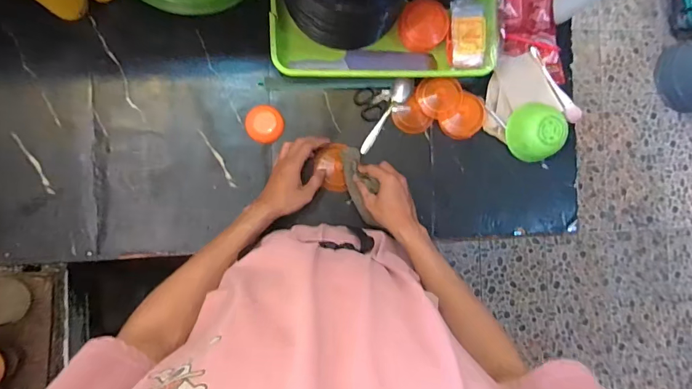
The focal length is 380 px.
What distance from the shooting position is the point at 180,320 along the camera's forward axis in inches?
17.92

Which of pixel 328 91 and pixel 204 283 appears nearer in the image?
pixel 204 283

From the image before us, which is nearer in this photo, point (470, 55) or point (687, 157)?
point (470, 55)

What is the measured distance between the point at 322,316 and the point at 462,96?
0.53 meters

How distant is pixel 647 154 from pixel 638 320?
0.71 m

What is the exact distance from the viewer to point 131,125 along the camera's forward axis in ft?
2.12

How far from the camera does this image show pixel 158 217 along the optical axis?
641 millimetres

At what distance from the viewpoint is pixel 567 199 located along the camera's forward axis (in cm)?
73.6

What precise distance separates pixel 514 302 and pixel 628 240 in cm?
56.0

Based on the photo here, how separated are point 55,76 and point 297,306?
636mm

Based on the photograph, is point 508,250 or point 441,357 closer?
point 441,357

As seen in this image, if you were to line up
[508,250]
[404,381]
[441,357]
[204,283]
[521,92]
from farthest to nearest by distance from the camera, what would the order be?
[508,250], [521,92], [204,283], [441,357], [404,381]

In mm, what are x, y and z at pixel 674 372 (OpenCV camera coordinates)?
(1429, 772, 1636)

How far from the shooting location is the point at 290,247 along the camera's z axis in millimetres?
435

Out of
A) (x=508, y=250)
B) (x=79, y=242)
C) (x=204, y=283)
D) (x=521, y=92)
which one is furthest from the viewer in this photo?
(x=508, y=250)

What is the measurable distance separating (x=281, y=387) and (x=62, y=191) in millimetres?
609

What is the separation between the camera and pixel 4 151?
24.39 inches

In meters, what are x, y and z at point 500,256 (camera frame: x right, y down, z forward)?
(0.633, 0.257, 1.545)

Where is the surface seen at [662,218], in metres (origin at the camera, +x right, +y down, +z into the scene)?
(1.350, 0.104, 1.606)

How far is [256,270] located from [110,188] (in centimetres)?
40.3

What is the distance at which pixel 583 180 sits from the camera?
1587 mm

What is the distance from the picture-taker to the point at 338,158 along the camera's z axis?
66.8 cm

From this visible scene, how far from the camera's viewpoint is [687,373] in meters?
1.65
